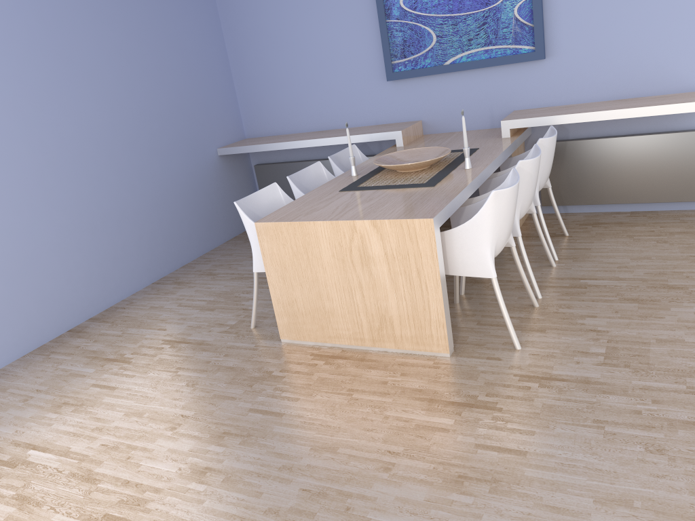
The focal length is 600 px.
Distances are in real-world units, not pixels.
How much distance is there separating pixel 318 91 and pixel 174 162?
4.61 ft

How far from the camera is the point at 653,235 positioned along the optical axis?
4035 mm

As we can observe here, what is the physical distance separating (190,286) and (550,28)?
327 centimetres

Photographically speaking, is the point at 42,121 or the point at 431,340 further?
the point at 42,121

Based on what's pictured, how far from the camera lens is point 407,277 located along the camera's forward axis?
2908 millimetres

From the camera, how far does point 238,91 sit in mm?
5721

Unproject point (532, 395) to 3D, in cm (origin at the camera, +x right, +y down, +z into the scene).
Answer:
(78, 57, 255)

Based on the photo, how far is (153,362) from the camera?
11.4ft

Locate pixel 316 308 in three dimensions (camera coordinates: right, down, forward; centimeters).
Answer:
(-17, 26, 323)

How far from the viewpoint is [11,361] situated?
3801 mm

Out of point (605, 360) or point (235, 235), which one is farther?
point (235, 235)

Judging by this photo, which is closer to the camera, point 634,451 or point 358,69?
point 634,451

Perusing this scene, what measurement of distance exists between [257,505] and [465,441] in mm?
824

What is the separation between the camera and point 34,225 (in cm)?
392

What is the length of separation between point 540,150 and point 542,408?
162 centimetres

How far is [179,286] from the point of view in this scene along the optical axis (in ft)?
15.2

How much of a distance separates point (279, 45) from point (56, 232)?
100 inches

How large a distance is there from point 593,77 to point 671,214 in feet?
3.73

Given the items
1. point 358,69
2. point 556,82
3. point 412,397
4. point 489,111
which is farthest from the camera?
point 358,69

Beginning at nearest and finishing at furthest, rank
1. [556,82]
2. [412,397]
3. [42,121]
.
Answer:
[412,397] < [42,121] < [556,82]

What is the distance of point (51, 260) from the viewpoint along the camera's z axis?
159 inches

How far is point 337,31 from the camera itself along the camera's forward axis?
16.6 feet

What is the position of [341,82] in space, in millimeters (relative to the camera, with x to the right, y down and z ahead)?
(-50, -1544, 5217)
